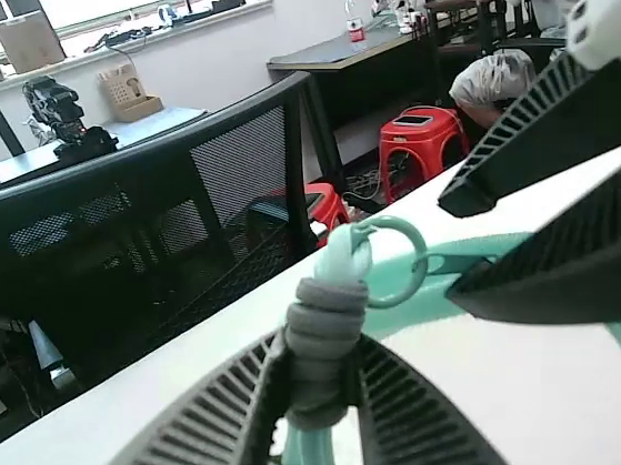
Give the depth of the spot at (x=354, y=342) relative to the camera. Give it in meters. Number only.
0.118
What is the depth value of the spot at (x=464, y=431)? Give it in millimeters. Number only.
87
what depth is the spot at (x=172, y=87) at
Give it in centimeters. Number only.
256.2
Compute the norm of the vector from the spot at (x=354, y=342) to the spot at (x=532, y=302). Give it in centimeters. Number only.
4.0
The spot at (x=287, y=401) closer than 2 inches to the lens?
no
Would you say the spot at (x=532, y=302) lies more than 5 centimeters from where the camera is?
yes
